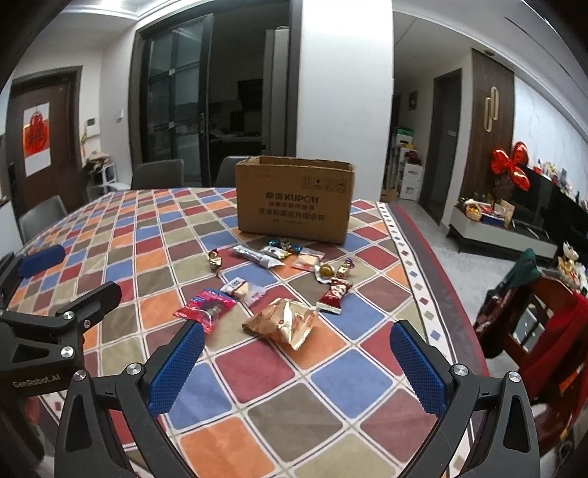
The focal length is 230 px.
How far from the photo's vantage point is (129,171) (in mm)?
1618

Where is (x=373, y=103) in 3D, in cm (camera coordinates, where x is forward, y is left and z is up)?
(113.6, -47.9, 93.9)

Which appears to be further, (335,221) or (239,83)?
(239,83)

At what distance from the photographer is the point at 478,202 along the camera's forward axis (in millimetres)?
1744

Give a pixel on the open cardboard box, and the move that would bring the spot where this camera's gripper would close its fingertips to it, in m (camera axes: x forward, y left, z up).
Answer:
(294,198), offset (0.293, 0.006, 0.140)

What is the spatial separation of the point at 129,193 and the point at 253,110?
3009 mm

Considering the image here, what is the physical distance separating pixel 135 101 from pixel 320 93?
1.653 meters

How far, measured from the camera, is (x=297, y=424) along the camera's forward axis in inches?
6.63

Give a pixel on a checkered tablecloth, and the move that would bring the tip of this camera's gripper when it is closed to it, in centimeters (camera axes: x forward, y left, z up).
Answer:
(257, 367), offset (9.3, 4.4, -8.8)

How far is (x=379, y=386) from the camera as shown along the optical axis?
0.202 metres

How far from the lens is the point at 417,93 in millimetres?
2809

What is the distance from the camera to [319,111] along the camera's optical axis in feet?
4.016

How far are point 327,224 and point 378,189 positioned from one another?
1173mm

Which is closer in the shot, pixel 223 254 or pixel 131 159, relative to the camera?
pixel 223 254

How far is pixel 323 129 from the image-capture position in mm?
1284

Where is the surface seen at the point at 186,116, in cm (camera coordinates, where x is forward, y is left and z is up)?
(142.7, 89.1, 110.3)

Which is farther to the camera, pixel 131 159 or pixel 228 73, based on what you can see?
pixel 228 73

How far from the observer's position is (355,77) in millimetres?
1062

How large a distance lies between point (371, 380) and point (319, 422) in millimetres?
75
